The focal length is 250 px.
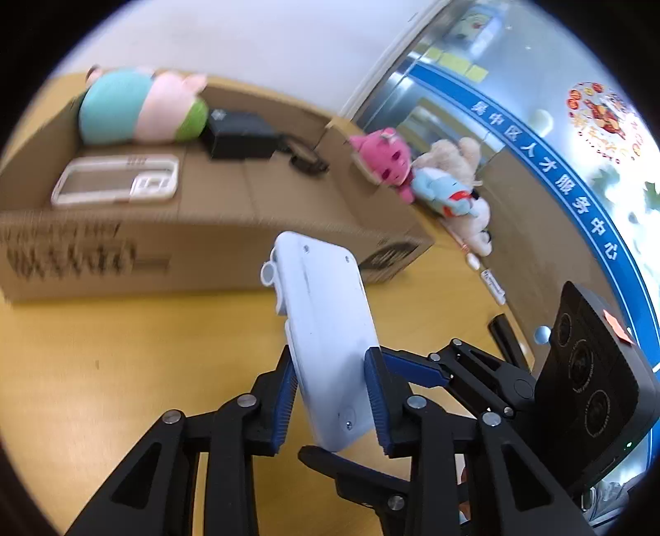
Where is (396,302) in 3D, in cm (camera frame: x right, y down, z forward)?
(8.1, 2.2, 31.4)

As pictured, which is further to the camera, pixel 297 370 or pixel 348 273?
pixel 348 273

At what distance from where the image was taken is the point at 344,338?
0.115 meters

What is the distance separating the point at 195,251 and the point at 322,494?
18.6 centimetres

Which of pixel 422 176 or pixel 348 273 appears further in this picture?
pixel 422 176

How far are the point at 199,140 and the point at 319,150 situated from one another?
9.60 inches

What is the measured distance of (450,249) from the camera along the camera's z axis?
0.574 m

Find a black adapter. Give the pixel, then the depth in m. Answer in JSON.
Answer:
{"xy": [239, 134], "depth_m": 0.273}

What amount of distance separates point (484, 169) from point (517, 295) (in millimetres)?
408

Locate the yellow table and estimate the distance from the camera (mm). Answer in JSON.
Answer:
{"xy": [124, 371], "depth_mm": 118}

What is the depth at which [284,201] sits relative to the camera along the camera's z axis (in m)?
0.310

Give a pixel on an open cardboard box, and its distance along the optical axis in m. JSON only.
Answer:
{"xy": [206, 256], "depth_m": 0.145}

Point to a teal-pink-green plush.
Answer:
(140, 107)

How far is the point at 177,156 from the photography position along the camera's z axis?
9.86 inches

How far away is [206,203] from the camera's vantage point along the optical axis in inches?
9.31

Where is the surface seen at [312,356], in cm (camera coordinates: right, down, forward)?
(-0.8, 2.9, 10.0)

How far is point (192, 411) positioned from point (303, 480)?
9.0cm

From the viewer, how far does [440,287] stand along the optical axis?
0.414 meters

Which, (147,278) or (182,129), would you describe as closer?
(147,278)

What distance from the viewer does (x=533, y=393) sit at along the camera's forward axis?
11.3cm

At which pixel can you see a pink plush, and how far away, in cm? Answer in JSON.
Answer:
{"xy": [384, 161], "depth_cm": 50.3}

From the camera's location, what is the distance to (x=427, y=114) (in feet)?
2.508
